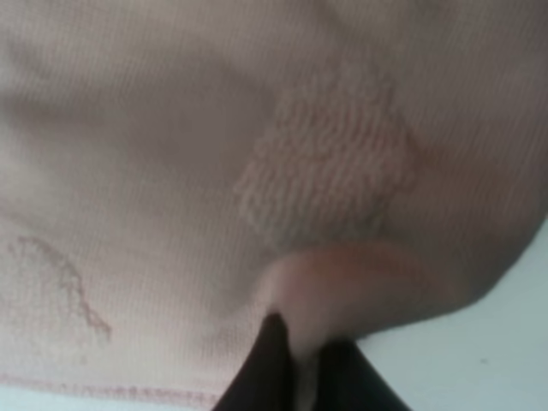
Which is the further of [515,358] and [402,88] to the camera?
[515,358]

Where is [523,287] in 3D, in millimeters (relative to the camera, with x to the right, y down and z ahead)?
(63, 21, 132)

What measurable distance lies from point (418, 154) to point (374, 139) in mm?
10

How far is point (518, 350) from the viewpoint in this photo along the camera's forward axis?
140 millimetres

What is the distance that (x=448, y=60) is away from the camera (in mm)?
108

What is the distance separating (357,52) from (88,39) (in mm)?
56

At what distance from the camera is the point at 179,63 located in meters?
0.11

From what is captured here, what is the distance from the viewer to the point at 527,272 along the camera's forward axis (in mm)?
130

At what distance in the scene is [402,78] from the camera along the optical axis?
10.9cm

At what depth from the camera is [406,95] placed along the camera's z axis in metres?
0.11

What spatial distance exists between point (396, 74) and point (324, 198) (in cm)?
3.0

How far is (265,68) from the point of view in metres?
0.11

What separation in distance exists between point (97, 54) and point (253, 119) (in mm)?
35

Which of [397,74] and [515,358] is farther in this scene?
[515,358]

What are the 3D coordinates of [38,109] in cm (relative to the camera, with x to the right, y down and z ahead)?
(-5.1, -2.0, 11.3)

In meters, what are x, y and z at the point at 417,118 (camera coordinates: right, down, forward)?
(0.031, -0.018, 0.112)

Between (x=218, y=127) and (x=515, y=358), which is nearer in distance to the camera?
(x=218, y=127)

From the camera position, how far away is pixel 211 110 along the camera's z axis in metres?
0.11

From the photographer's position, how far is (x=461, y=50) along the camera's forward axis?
108 mm
